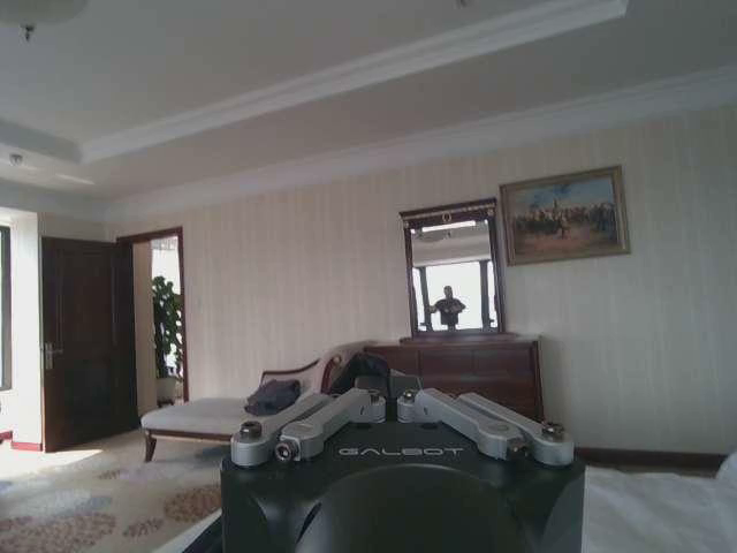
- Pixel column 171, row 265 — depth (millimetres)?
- About 4699 mm.
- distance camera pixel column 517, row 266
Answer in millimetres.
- About 3284 mm.
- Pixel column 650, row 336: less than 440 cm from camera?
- Yes.
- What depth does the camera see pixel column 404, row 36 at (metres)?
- About 2.467 m.
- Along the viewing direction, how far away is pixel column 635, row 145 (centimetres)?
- About 301.7 cm.
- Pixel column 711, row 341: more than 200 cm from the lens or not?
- Yes.
